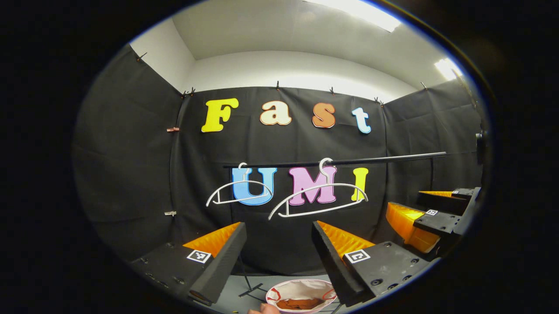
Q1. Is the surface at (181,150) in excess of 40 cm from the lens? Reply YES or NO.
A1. YES

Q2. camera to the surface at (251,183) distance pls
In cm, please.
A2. 92.8 cm from the camera.

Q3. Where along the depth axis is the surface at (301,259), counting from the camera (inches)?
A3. About 33.1 in from the camera.

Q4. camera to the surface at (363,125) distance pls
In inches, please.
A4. Its depth is about 41.5 in.

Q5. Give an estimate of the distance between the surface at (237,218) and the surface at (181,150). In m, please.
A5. Around 0.723 m, point to point.

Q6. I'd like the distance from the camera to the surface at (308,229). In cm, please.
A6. I'd say 88.2 cm.

